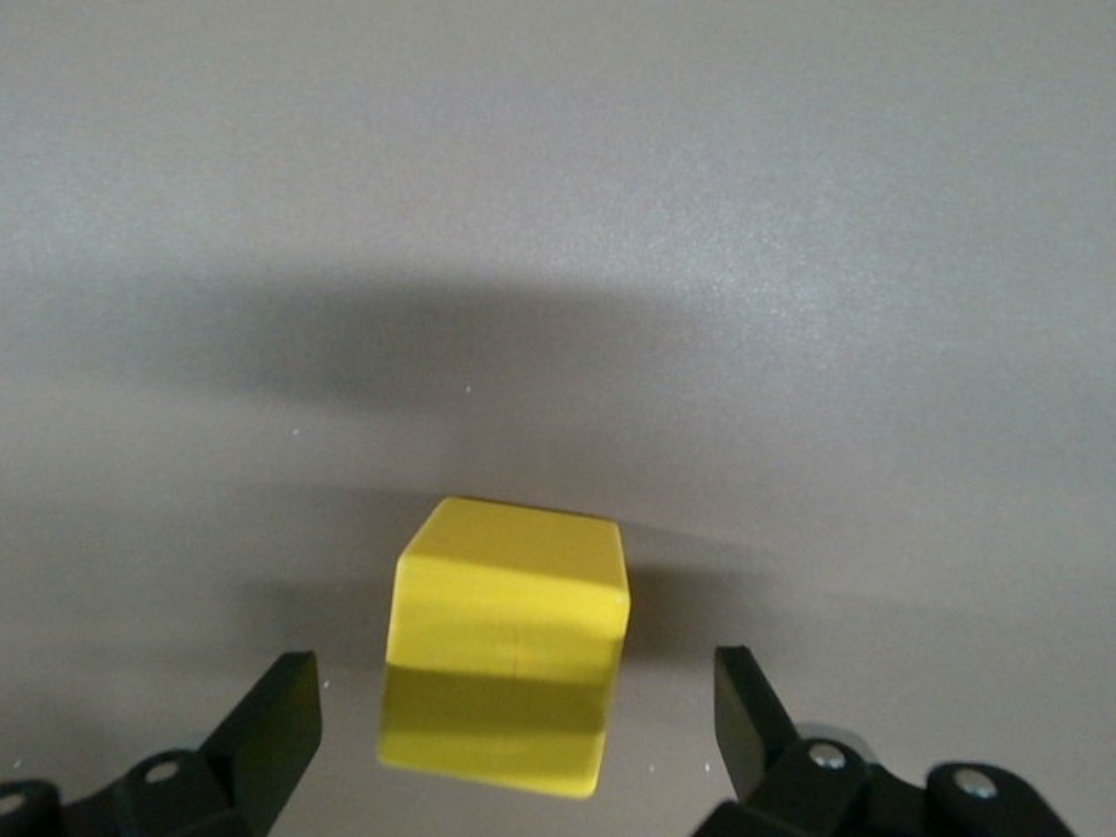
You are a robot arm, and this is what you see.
### Do you know how wide the block seen at (510, 600) is? No need to be exact. Say it as you would aloud.
two inches

### Estimate depth: the block seen at (510, 600). No need to be exact. Say it as you would aloud.
six inches

